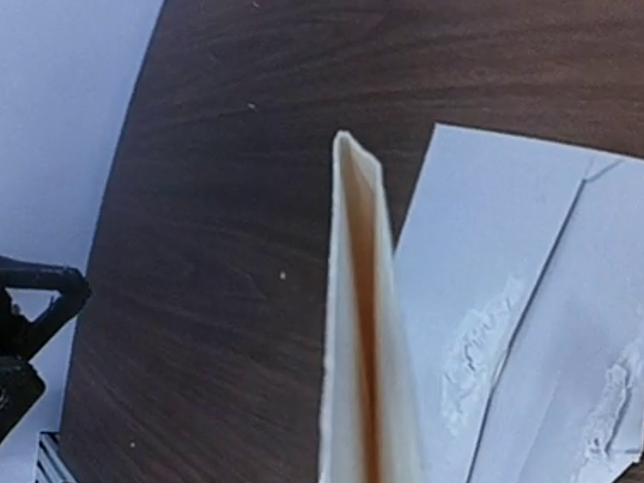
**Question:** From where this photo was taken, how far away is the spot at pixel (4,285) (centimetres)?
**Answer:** Around 23.4 centimetres

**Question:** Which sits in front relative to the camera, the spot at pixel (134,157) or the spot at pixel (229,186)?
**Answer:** The spot at pixel (229,186)

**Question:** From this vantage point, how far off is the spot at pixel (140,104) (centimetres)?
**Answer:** Around 62.8 centimetres

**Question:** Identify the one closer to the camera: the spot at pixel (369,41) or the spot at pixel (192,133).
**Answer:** The spot at pixel (369,41)

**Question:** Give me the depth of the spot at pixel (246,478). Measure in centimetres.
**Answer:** Around 36.6 centimetres

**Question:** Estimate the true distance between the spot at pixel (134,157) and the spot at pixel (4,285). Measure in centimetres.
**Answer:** Around 39.5 centimetres

